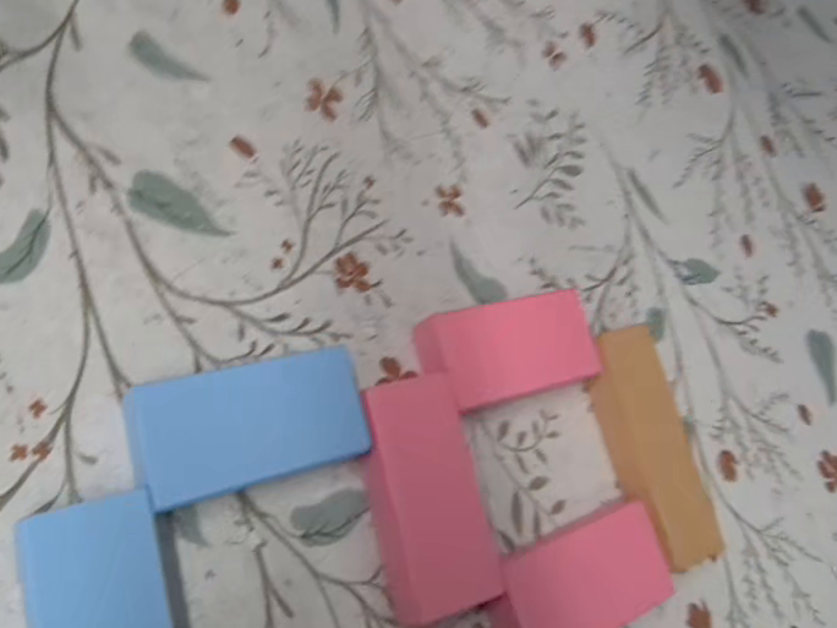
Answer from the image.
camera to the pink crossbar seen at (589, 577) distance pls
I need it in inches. 9.8 in
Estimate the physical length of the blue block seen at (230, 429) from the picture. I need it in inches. 2.4 in
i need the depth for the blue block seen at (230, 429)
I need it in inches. 8.3 in
